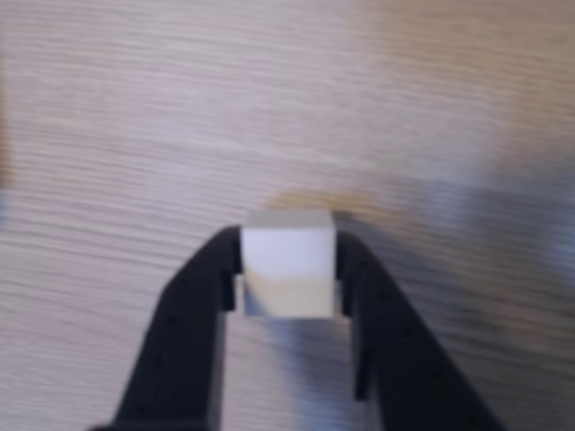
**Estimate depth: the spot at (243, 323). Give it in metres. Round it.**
It's 0.15 m away.

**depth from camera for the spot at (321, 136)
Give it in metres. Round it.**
I'd estimate 0.13 m.

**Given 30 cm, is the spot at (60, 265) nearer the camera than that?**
Yes.

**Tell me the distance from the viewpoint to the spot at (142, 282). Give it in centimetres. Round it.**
Approximately 14 cm.

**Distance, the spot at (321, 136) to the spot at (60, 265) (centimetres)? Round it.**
About 11 cm, straight-line.

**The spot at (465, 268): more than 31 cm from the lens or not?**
No.

